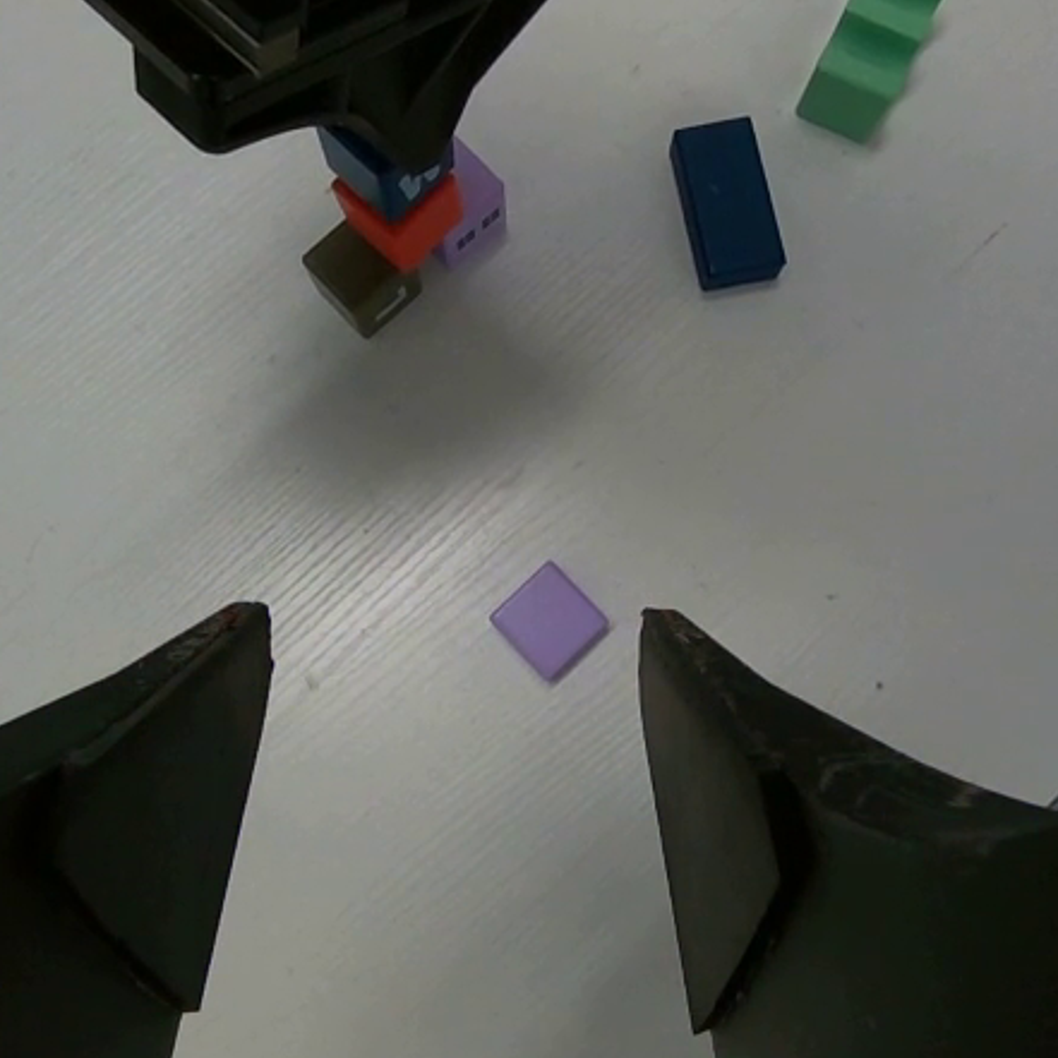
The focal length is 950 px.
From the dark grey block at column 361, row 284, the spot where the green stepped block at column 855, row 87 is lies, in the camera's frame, 0.176 m right, 0.073 m up and 0.006 m forward.
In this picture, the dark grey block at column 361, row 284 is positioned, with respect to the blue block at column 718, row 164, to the left.
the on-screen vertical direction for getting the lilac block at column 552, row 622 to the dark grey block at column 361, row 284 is up
